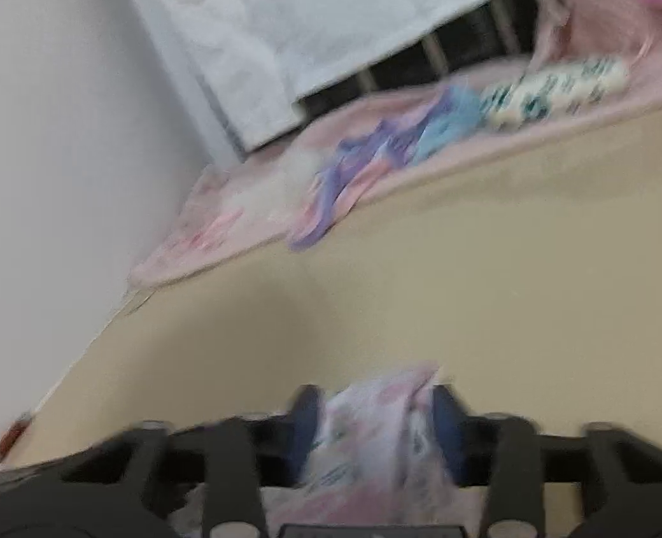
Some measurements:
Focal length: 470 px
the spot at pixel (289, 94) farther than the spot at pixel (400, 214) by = 29 cm
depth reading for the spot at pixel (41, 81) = 63 cm
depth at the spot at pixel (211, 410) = 32 cm
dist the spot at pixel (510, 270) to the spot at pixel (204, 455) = 26 cm
